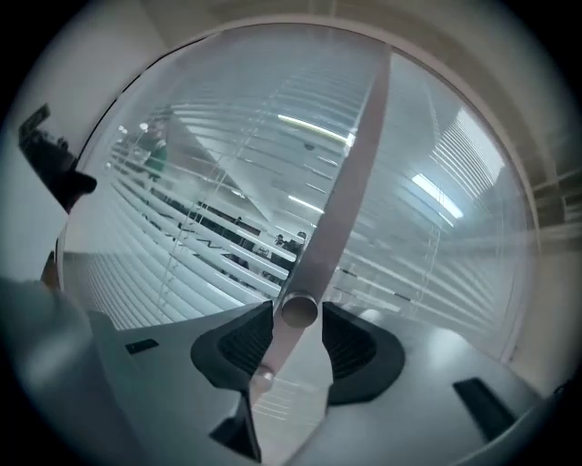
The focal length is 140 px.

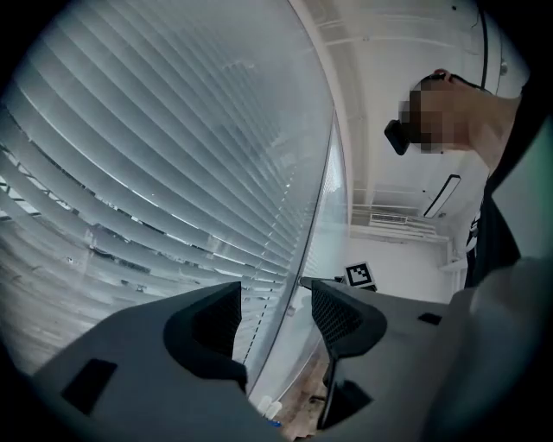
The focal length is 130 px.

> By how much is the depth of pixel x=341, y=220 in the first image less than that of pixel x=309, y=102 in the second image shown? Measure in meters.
0.214
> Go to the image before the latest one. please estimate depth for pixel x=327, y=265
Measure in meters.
0.131
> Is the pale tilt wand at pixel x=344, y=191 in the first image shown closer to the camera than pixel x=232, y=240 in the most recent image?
yes
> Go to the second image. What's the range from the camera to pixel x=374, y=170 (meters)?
1.897
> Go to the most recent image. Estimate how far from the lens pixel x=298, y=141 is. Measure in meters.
0.297
